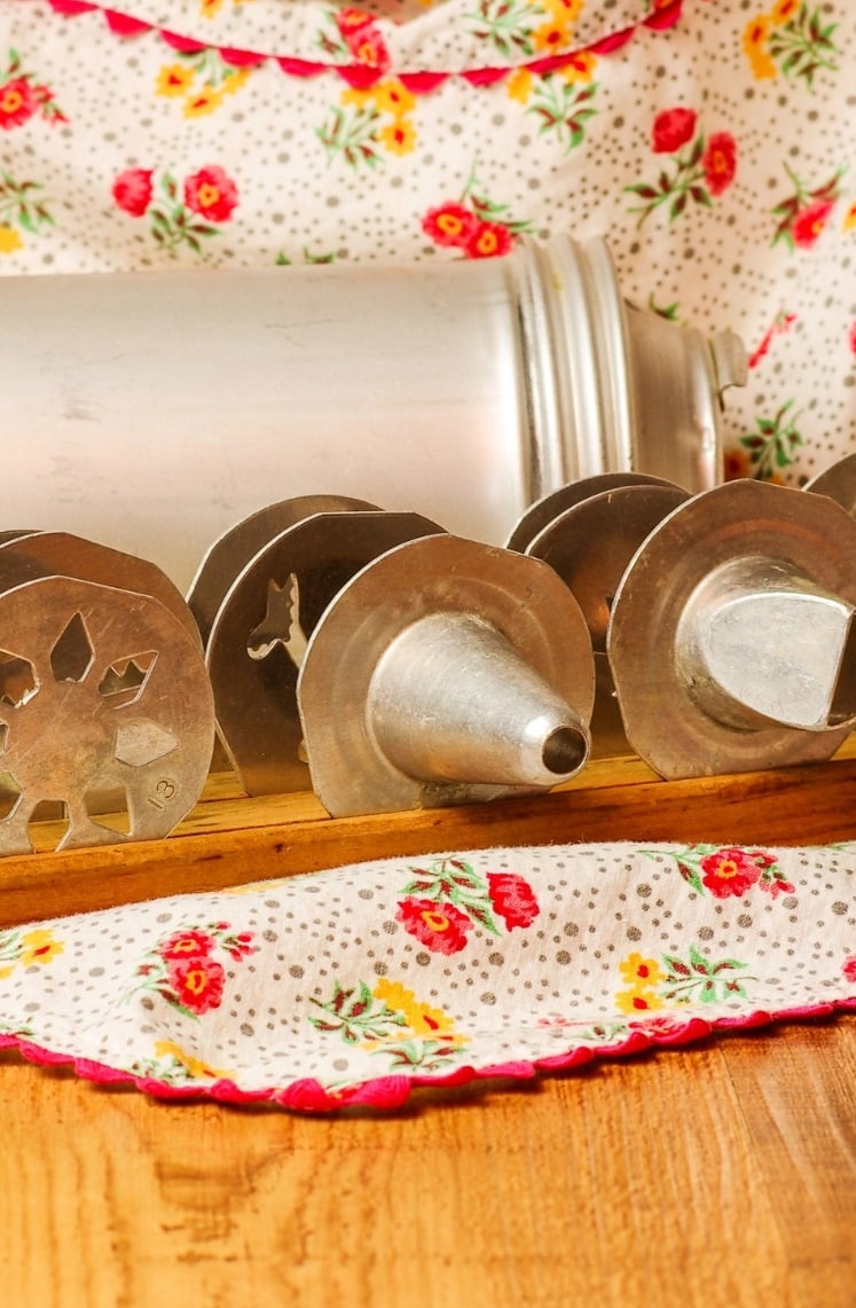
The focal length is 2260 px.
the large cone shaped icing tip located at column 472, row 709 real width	2.4 cm
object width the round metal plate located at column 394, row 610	4.8 cm
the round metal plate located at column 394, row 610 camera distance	35.4 cm
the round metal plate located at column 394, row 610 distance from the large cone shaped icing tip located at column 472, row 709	2.5 cm
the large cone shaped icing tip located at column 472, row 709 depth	33.7 cm
